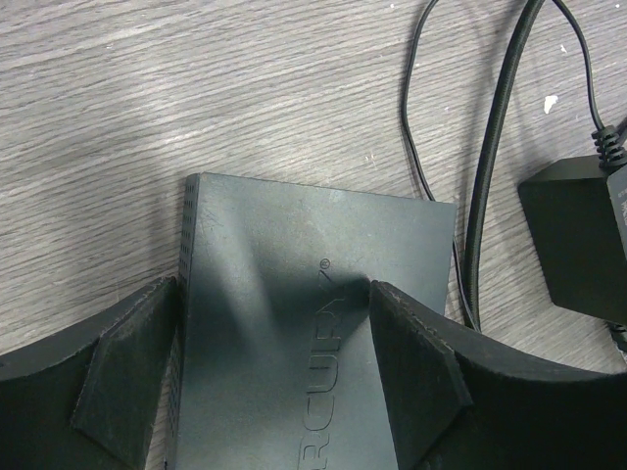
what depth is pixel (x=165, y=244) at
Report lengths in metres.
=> 0.15
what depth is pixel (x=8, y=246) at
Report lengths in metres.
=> 0.13
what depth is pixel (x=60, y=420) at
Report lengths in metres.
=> 0.07
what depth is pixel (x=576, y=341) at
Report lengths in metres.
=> 0.24
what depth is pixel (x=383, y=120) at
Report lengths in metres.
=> 0.18
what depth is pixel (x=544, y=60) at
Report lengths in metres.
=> 0.21
